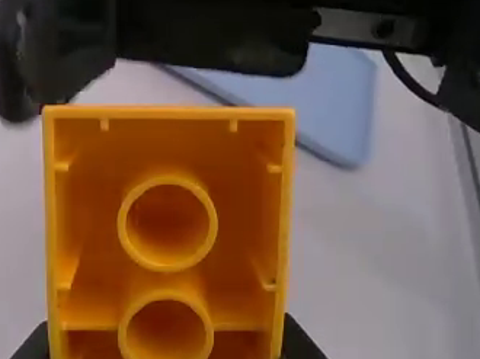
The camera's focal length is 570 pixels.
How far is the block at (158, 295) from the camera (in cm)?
7.4
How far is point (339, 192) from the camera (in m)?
0.49
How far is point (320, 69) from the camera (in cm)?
64.8
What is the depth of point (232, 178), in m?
0.08
